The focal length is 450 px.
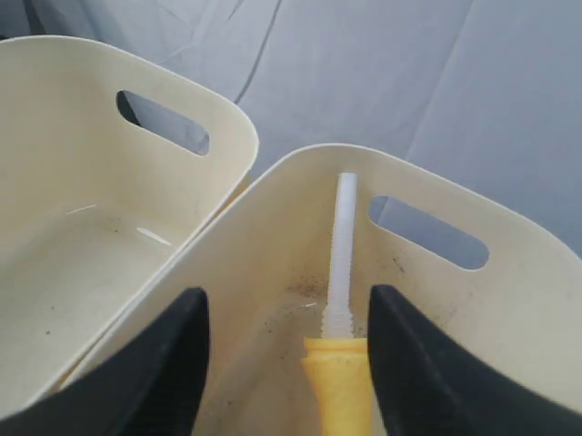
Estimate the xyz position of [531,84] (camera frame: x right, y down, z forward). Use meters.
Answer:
(0.179, -0.086, 0.336)

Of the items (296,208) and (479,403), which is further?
(296,208)

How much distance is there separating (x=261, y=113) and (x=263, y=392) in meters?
0.304

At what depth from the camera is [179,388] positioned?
90 millimetres

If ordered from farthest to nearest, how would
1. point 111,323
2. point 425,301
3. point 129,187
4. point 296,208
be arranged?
point 129,187 → point 425,301 → point 296,208 → point 111,323

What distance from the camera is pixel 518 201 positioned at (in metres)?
0.394

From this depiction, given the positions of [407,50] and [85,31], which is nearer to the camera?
[407,50]

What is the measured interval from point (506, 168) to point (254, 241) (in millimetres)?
252

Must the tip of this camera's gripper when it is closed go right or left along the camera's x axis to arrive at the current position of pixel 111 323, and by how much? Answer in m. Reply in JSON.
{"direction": "left", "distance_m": 0.061}

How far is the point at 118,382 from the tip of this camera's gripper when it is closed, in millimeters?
54

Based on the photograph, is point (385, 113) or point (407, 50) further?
point (385, 113)

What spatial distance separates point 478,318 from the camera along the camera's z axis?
274mm

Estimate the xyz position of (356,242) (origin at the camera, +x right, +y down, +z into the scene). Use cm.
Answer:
(4.6, 2.9, 30.5)

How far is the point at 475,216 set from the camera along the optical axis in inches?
10.02

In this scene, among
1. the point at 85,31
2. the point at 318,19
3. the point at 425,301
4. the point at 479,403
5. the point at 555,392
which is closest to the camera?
the point at 479,403

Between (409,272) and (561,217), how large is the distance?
0.580ft

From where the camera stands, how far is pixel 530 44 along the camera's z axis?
12.65 inches

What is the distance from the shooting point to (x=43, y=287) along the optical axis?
319 millimetres

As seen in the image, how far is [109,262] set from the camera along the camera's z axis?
0.344 m

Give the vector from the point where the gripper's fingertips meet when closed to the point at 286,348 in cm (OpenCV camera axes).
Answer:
(-0.1, 7.3, 19.7)

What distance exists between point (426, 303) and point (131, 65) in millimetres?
249

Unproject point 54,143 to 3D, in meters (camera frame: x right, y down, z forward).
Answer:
(-0.168, -0.040, 0.323)

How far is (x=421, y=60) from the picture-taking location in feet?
1.204

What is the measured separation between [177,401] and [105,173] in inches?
11.88

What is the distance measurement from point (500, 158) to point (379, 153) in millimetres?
174

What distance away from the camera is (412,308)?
102 mm

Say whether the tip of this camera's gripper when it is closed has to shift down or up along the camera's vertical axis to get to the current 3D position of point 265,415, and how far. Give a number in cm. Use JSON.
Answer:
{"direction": "down", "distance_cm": 10.4}
